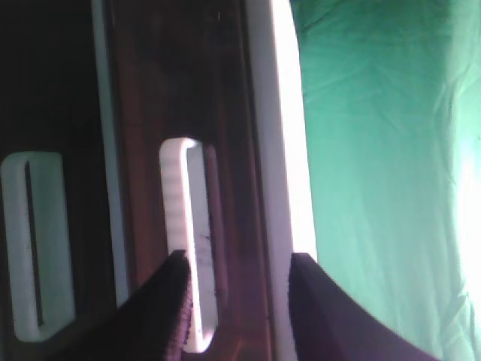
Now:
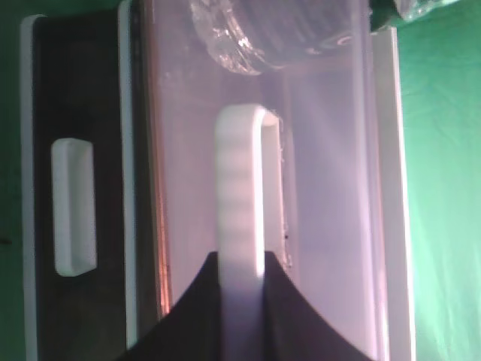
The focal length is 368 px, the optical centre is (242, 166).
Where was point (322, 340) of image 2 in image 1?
on the gripper
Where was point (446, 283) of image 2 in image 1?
[391, 280]
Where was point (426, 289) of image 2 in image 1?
[371, 287]
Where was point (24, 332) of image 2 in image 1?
out of view
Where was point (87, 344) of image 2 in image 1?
out of view
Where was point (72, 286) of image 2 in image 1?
out of view
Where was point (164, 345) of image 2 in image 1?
on the gripper
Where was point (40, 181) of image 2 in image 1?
out of view
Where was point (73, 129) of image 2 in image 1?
out of view
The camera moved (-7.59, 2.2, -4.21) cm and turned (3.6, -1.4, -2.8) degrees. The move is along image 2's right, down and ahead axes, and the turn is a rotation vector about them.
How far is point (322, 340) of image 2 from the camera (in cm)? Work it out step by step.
Match in image 1: it moves with the camera, so can't triangulate
Depth by eye: about 7.1 cm
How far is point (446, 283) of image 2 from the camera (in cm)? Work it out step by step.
Match in image 1: (391, 280)
Lens distortion: small
Corrected for the turn = (391, 280) rotated by (-3.6, 1.4, 2.8) degrees = (399, 315)
Disparity in x = 399 - 446 = -47 px
Pixels from centre = 399 - 242 = 157 px
Depth = (focal length * move right - pixels from centre * move ahead) / disparity = (368 * (-7.59) - 157 * (-4.21)) / (-47) = (-2793.12 - (-660.97)) / (-47) = -2132.15 / (-47) = 45.4 cm
